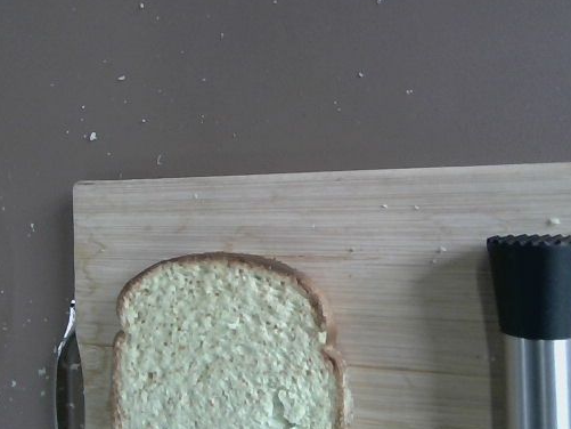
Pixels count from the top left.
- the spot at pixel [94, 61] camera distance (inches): 11.5
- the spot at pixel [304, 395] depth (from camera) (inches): 8.8
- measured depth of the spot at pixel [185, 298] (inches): 9.4
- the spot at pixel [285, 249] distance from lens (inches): 9.6
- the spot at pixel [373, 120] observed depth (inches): 9.8
